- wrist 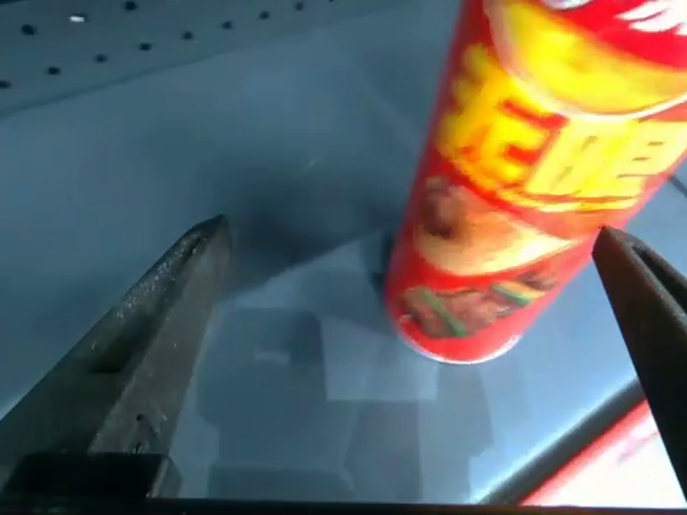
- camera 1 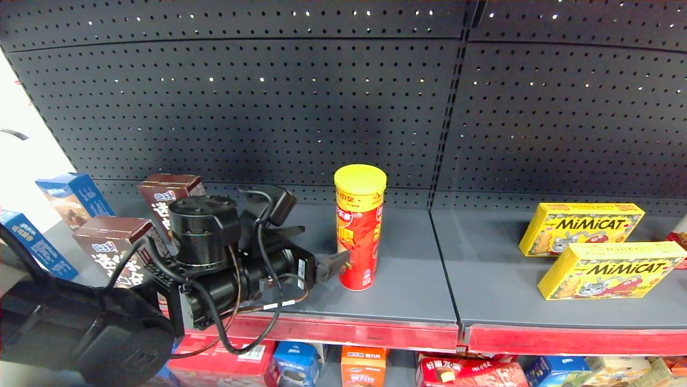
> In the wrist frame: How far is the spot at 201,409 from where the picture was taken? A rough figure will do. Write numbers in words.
Eighteen centimetres
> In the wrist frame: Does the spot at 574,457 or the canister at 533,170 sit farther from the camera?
The spot at 574,457
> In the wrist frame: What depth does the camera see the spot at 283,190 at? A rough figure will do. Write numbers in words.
Twenty-four centimetres
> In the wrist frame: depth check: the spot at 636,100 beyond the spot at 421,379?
Nope
